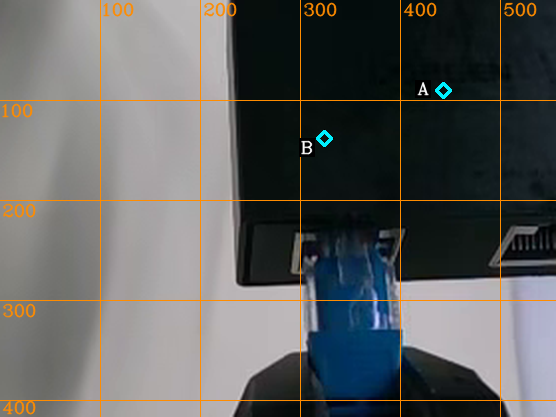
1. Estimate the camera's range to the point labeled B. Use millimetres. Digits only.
110
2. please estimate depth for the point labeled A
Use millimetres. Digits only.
115
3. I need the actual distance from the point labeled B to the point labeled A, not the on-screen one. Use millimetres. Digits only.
19
